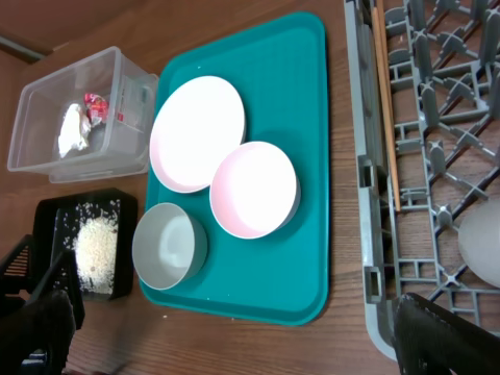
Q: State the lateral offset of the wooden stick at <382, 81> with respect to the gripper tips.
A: right by 16.4 cm
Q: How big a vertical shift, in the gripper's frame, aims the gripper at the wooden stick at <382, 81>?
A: up by 2.2 cm
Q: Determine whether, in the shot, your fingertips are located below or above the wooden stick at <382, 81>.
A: below
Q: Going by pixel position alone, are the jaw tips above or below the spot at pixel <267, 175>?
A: below
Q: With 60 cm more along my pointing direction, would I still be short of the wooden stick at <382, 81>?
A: no
